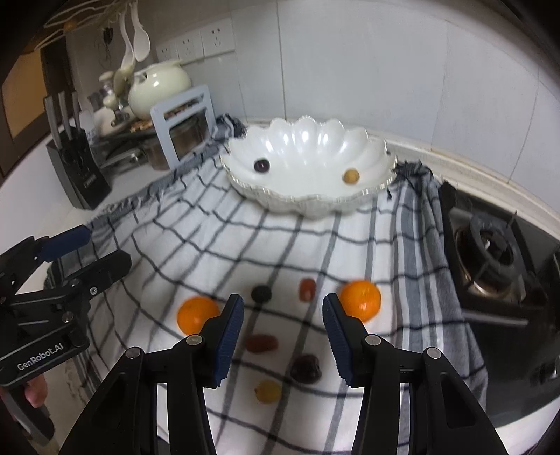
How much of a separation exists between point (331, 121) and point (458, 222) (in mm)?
317

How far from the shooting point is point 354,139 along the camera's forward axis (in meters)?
0.379

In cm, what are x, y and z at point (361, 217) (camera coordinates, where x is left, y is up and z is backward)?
(-11.4, 3.4, -29.9)

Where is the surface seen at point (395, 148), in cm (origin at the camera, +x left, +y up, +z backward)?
(-24.1, 19.8, -38.9)

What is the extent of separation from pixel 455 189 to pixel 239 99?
49.2 cm

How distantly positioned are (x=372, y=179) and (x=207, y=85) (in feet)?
1.508

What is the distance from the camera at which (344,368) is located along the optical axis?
2.84 inches

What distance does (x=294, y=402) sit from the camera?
0.514ft

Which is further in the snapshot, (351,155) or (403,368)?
(351,155)

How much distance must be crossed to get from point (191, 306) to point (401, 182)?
1.226 feet

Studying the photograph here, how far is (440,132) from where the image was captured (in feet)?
1.055

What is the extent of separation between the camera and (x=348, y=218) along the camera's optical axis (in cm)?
29.9

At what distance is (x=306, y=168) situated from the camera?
0.382 metres

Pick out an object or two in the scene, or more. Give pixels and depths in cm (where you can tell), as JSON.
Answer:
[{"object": "knife block", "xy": [78, 168]}, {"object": "dark grape", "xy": [261, 165], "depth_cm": 36.2}, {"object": "gas stove", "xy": [497, 255]}, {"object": "small yellow fruit", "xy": [351, 175], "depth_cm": 33.0}, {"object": "checked cloth", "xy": [216, 245], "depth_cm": 28.3}, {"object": "cream teapot", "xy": [159, 87], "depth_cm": 31.1}]

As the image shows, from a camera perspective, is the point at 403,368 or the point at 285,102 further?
the point at 285,102

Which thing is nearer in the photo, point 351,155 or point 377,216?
point 377,216

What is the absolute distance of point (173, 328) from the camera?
20.8cm

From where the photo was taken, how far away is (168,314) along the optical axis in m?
0.219
